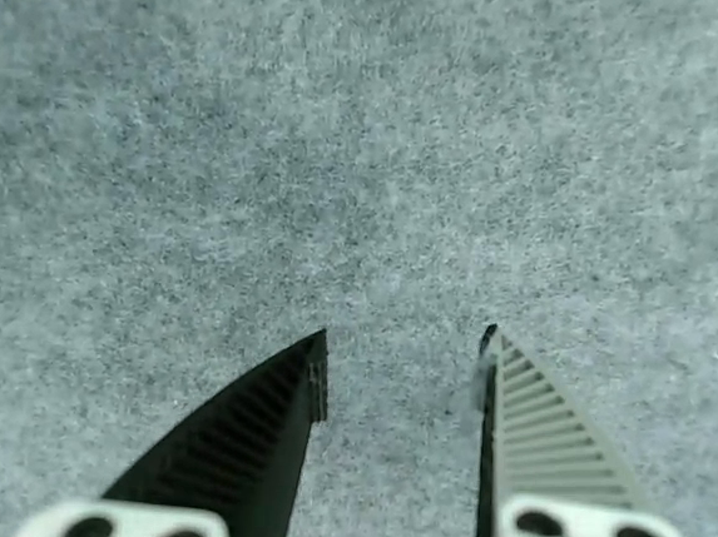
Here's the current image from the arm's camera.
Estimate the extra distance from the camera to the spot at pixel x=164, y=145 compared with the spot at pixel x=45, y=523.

Around 75mm, I think.

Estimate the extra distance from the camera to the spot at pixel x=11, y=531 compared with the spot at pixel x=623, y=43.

Around 73mm, I think.

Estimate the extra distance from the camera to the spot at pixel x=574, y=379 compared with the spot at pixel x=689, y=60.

Around 36mm, I think.

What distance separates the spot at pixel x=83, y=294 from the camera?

About 166mm.

